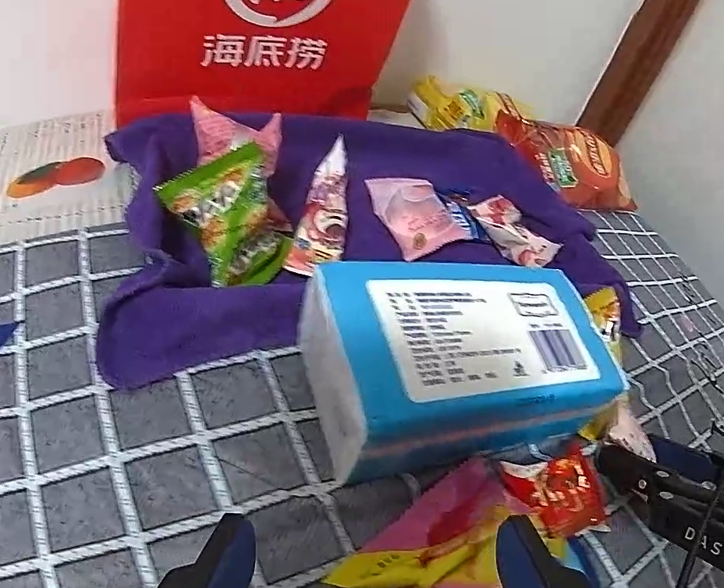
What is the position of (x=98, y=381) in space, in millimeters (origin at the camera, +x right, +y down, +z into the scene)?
(-129, 37, 207)

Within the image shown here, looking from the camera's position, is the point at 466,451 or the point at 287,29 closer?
the point at 466,451

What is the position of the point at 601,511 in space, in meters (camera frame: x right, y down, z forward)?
(0.127, 0.109, 0.210)

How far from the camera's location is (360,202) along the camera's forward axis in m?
0.365

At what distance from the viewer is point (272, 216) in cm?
30.9

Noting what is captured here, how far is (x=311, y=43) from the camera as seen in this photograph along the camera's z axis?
0.347 meters

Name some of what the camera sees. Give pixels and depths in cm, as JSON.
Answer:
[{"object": "blue tissue pack", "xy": [463, 359], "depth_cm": 20.1}, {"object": "purple cloth", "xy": [244, 320], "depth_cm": 23.2}]

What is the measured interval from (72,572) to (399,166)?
38.2 cm

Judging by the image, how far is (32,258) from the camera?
0.810 ft

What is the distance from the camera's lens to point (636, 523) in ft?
0.740

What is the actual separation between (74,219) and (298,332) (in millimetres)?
183

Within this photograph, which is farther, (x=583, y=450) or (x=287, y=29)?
(x=287, y=29)

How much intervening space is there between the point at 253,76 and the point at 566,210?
0.284 m

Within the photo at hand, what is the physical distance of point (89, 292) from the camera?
0.797 feet

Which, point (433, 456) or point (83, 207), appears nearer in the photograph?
point (433, 456)

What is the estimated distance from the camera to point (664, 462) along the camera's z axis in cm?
24.5

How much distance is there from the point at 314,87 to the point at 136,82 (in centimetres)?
14.5

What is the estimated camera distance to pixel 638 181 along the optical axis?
2.266 ft
